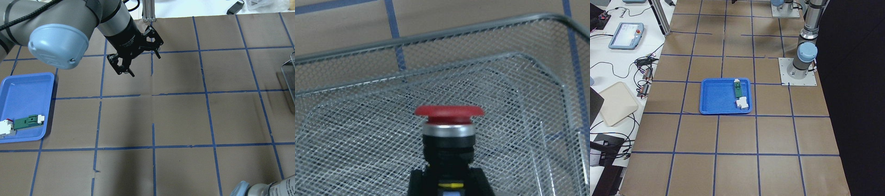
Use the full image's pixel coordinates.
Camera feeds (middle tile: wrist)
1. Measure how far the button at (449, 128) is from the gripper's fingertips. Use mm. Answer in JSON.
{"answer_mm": 46}
